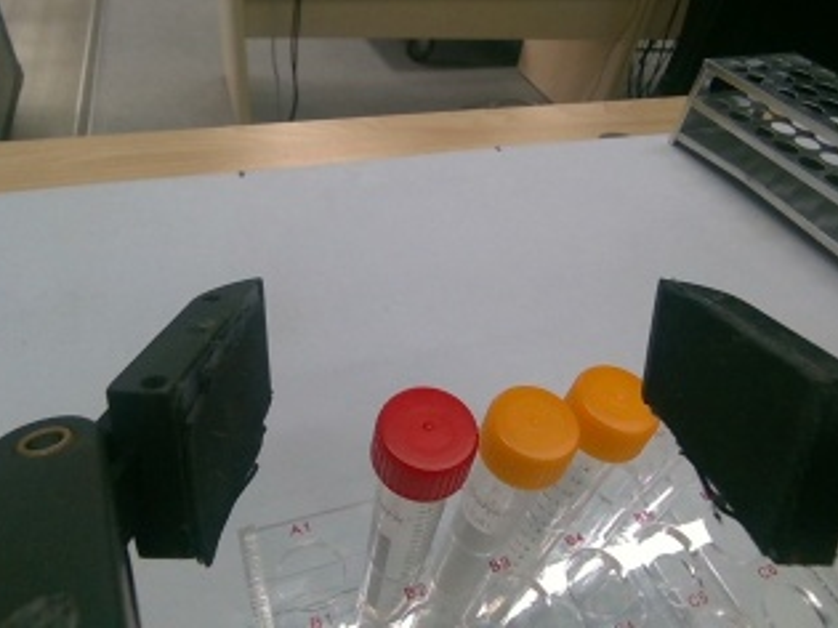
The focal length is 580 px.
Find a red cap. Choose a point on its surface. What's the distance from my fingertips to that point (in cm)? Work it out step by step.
Where the fingertips would meet: at (449, 319), depth: about 11.2 cm
Red cap: at (424, 440), depth: about 11.3 cm
Ahead = object depth - fingertip depth = 11.3 - 11.2 = 0.1 cm
Right of the fingertips: about -0.5 cm
Down from the fingertips: about 2.4 cm
Straight-line distance = sqrt(ahead^2 + right^2 + down^2) = sqrt(0.1^2 + (-0.5)^2 + 2.4^2) = 2.5 cm
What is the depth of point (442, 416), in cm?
11.7
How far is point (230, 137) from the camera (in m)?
0.466
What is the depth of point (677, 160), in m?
0.478
